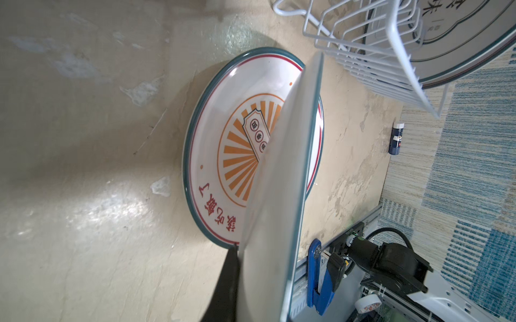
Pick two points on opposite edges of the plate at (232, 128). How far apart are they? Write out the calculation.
Real size ≈ 15.2 cm
Edges: (198, 226), (264, 47)
Size in pixels = sqrt((264 - 198)^2 + (226 - 47)^2) = 191 px
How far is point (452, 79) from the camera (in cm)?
22.2
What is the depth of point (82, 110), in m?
0.11
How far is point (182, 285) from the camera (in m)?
0.18
